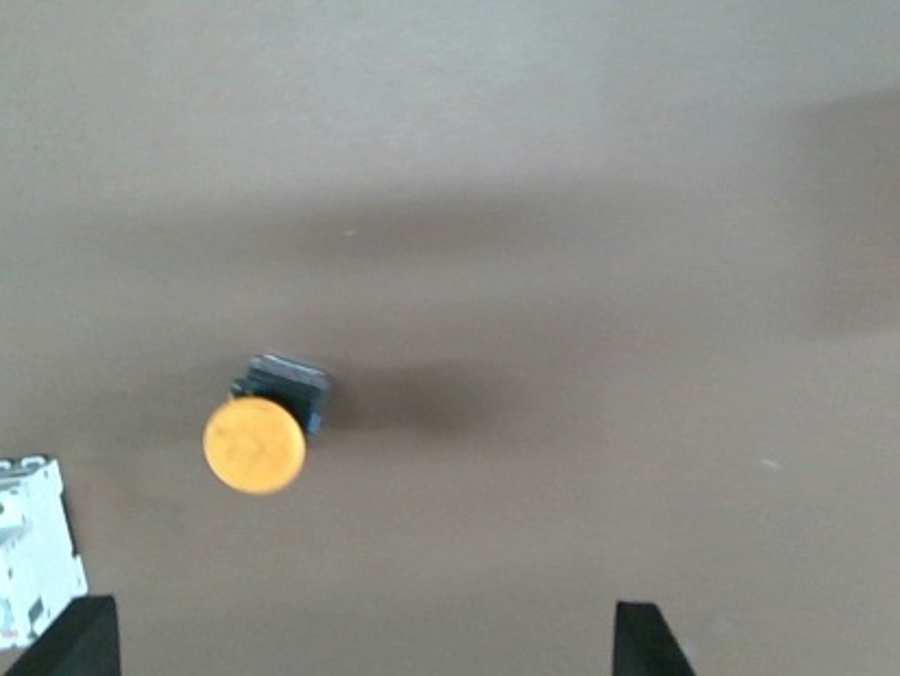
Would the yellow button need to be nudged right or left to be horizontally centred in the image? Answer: Right.
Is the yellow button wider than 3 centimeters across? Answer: Yes.
